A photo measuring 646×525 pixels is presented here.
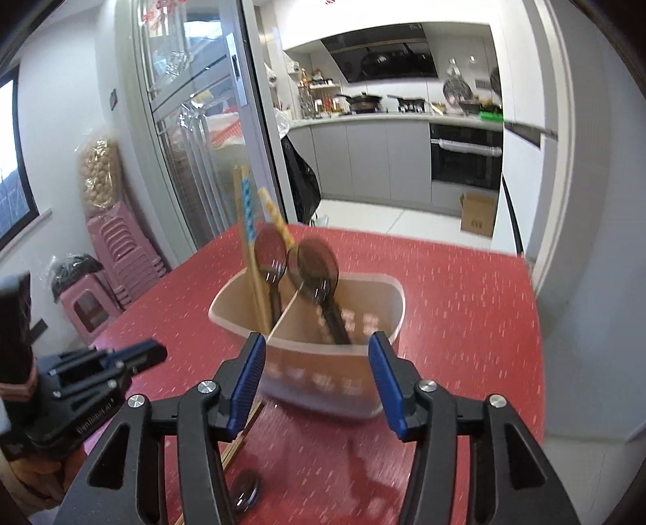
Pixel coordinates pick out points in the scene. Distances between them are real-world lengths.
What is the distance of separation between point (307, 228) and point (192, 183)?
69.5cm

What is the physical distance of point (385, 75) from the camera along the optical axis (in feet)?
5.718

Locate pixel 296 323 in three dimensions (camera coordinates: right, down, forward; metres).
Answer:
(-0.022, 0.051, 0.205)

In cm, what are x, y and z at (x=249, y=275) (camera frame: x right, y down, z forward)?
(-7.0, 1.2, 23.3)

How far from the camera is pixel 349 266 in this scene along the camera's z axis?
452 mm

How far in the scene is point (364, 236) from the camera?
0.543m

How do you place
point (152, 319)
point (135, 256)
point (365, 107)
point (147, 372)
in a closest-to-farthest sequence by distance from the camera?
point (147, 372)
point (152, 319)
point (135, 256)
point (365, 107)

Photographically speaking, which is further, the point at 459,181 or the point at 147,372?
the point at 459,181

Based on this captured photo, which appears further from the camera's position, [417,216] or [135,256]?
[417,216]

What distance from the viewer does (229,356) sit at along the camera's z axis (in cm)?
31.2

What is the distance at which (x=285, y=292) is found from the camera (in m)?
0.229

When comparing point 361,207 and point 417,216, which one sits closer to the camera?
point 417,216

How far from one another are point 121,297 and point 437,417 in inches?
64.69

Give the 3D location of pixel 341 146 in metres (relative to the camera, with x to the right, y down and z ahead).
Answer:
(0.163, -0.984, 1.953)

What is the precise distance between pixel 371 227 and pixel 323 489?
1.729 meters

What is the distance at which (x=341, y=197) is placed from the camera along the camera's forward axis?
7.401 ft

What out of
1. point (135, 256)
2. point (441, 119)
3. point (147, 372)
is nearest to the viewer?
point (147, 372)

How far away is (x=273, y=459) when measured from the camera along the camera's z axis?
7.45 inches

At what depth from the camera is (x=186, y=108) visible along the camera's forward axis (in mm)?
643

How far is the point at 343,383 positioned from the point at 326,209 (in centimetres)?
208.4

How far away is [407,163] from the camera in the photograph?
1.721 metres

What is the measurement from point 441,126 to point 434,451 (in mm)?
1863

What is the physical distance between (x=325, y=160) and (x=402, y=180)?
0.721m
